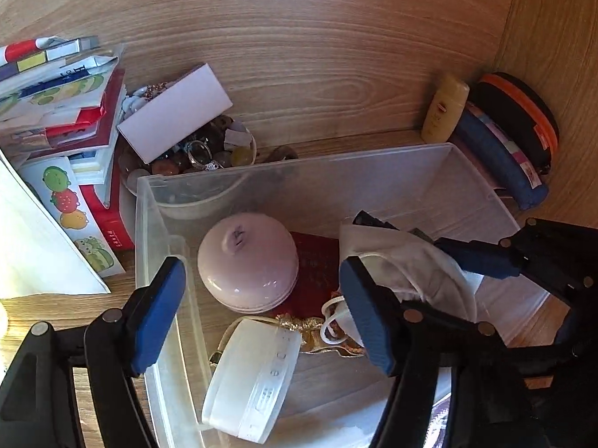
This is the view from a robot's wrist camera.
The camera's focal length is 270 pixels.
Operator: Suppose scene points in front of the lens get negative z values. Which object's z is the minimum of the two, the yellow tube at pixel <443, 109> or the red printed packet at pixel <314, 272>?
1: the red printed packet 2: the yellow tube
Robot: 2
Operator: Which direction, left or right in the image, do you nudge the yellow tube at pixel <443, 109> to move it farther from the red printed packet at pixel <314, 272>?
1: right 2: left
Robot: 1
